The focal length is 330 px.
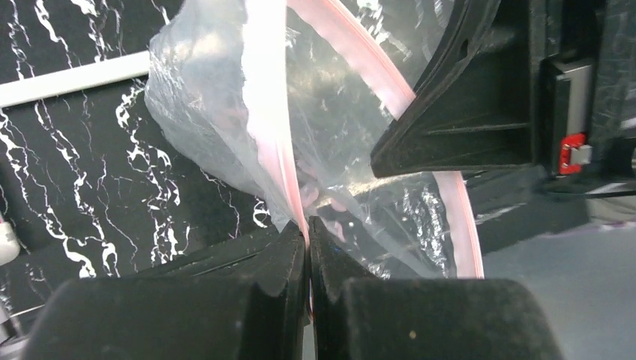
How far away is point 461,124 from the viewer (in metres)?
0.157

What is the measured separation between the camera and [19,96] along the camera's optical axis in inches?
15.37

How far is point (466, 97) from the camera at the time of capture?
150 millimetres

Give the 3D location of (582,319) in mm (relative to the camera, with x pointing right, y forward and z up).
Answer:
(427, 506, -216)

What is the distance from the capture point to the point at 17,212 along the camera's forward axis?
42.9cm

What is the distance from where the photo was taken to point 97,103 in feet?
1.377

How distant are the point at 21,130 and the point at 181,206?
0.225 m

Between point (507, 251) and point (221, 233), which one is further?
point (507, 251)

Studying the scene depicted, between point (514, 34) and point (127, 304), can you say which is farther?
point (514, 34)

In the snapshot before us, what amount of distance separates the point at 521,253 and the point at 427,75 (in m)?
0.445

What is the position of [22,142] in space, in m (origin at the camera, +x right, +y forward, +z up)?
(-0.379, 0.419, 0.053)

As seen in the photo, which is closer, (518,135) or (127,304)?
(127,304)

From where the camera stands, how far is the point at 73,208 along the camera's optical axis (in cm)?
43.3

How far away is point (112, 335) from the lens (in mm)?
30

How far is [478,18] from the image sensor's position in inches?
4.95

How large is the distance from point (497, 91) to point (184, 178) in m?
0.392

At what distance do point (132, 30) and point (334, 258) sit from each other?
17.91 inches

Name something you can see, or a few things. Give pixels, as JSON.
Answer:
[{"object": "zipper", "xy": [272, 143]}]
